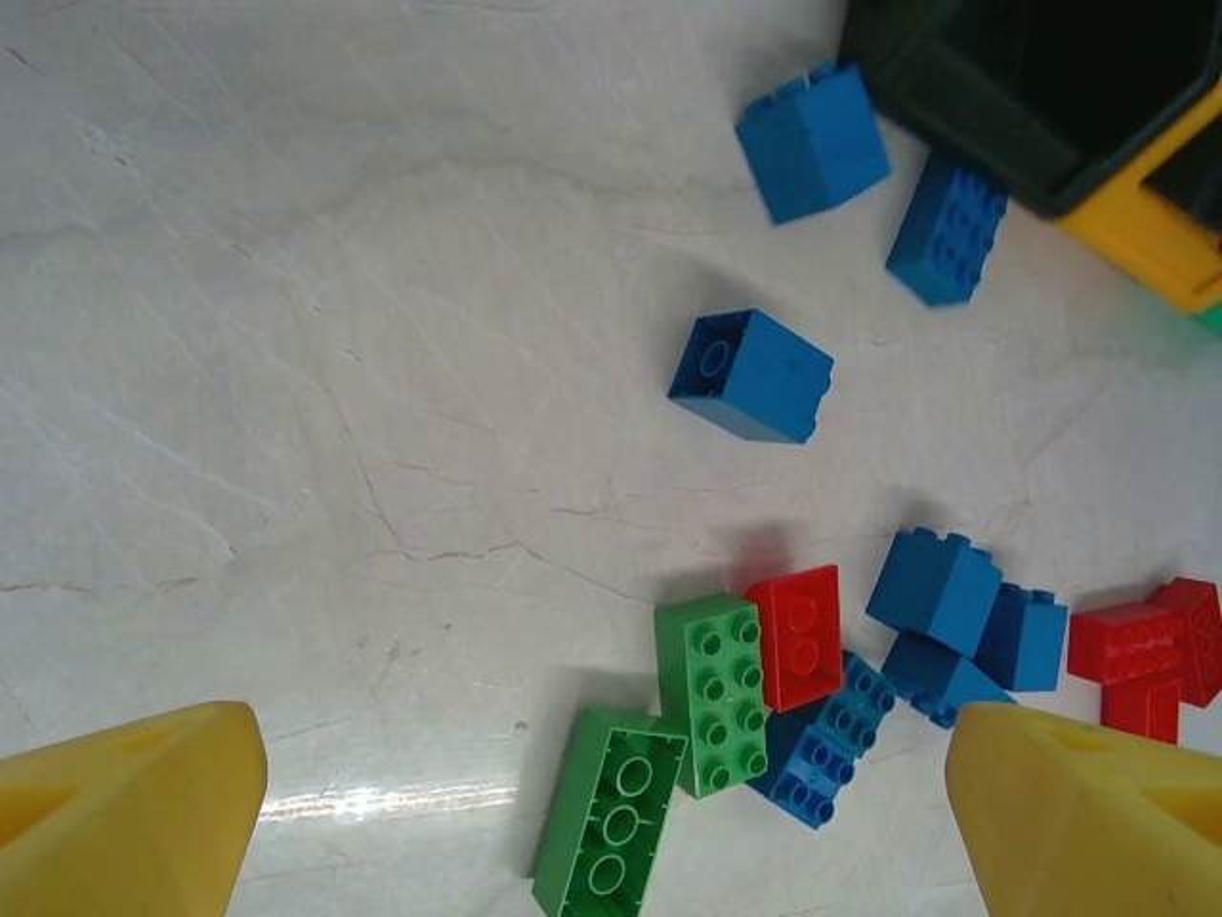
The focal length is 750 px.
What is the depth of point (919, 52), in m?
0.252
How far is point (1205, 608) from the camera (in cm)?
40.7
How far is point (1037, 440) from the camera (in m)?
0.361
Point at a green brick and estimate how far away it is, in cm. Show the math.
Pixel: (621, 765)
Endpoints: (553, 802), (660, 833)
Span in the image = √((660 − 553)² + (833 − 802)²) = 111 px
Physical span ≈ 3.7 cm
Depth = focal length × physical span ÷ span in the image = 750 × 3.7 ÷ 111 = 25.0 cm
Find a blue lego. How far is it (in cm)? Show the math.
Pixel: (749, 373)
Endpoints: (687, 349), (820, 401)
Span in the image = √((820 − 687)² + (401 − 349)²) = 143 px
Physical span ≈ 4.8 cm
Depth = focal length × physical span ÷ span in the image = 750 × 4.8 ÷ 143 = 25.2 cm
